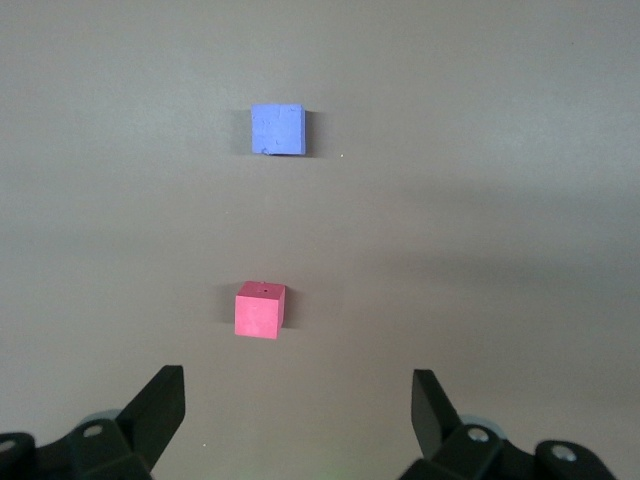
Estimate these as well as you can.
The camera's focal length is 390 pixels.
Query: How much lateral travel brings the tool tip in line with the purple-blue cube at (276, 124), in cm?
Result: About 4.7 cm left, I think.
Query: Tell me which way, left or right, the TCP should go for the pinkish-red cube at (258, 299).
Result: Left, that's it.
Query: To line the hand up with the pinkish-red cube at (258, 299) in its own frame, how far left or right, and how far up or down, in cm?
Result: You'd move 7.8 cm left and 4.5 cm down.
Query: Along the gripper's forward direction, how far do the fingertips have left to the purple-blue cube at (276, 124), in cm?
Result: About 32.6 cm.
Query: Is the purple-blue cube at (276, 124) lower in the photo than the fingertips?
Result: No.
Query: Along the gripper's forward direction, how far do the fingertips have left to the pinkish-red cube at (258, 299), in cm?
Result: Estimated 36.1 cm.
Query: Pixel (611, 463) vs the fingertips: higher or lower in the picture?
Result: In the picture, pixel (611, 463) appears lower than the fingertips.
